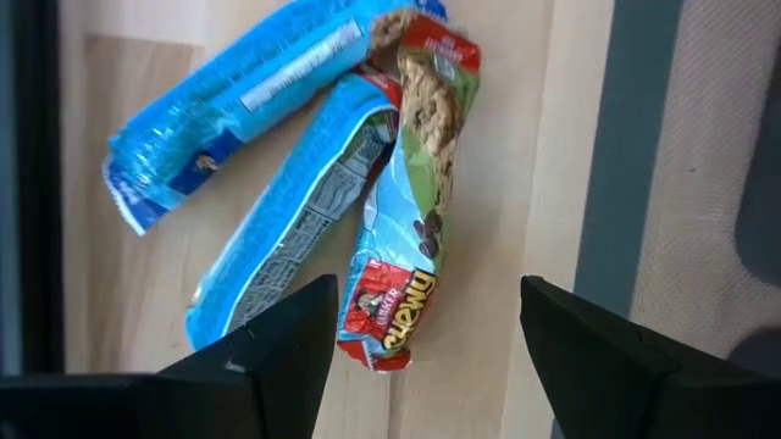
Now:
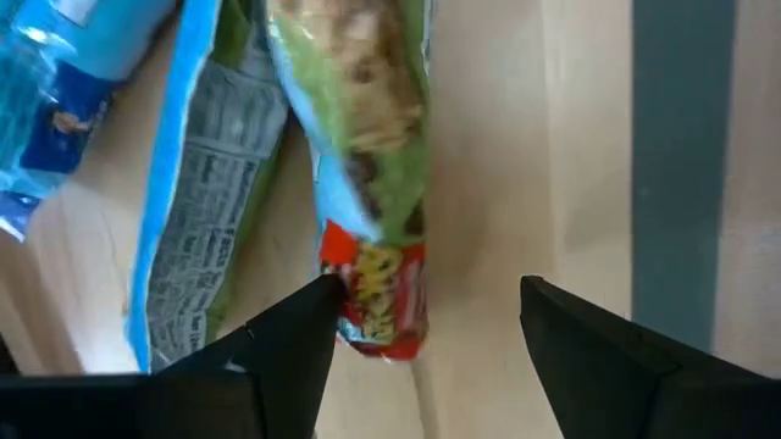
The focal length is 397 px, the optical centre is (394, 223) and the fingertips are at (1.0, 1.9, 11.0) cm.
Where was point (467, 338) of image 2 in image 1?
[434, 369]
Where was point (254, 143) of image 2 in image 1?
[334, 209]
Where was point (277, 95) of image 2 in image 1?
[359, 182]
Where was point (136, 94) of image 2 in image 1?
[246, 152]
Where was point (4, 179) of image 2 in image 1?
[152, 191]
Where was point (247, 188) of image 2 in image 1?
[317, 237]
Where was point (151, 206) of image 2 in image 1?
[262, 236]
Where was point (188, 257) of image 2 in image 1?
[267, 276]
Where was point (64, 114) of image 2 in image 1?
[206, 157]
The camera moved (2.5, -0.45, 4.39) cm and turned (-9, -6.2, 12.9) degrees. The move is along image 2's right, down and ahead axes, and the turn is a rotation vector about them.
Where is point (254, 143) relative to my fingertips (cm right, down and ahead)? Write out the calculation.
In image 1: (334, 209)
Lens distortion: small
With the camera's turn undone = (334, 209) rotated by (9, 6.2, -12.9) degrees = (368, 156)
Parallax in x = 368 - 254 = 114 px
Pixels from centre = 368 - 394 = -26 px
Depth = (focal length · move right - pixels from centre · move ahead) / parallax = (397 · 2.5 - (-26) · 4.39) / 114 = (992.5 - (-114.14)) / 114 = 1106.64 / 114 = 9.7 cm
Right of the camera = (x - centre x) · depth / focal length = (254 - 394) · 9.7 / 397 = -3.4 cm
Down from the camera = (y - centre y) · depth / focal length = (143 - 223) · 9.7 / 397 = -2.0 cm
Offset = (right, down, depth) - fingertips = (-3.4, -2.0, 9.7) - (1.0, 1.9, 11.0) = (-4.4, -3.9, -1.3) cm
Between the fingers? no
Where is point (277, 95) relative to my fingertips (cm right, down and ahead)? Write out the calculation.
In image 1: (359, 182)
Lens distortion: small
With the camera's turn undone = (359, 182) rotated by (9, 6.2, -12.9) degrees = (386, 123)
Parallax in x = 386 - 277 = 109 px
Pixels from centre = 386 - 394 = -8 px
Depth = (focal length · move right - pixels from centre · move ahead) / parallax = (397 · 2.5 - (-8) · 4.39) / 109 = (992.5 - (-35.12)) / 109 = 1027.62 / 109 = 9.4 cm
Right of the camera = (x - centre x) · depth / focal length = (277 - 394) · 9.4 / 397 = -2.8 cm
Down from the camera = (y - centre y) · depth / focal length = (95 - 223) · 9.4 / 397 = -3.0 cm
Offset = (right, down, depth) - fingertips = (-2.8, -3.0, 9.4) - (1.0, 1.9, 11.0) = (-3.8, -4.9, -1.6) cm
Between the fingers? no
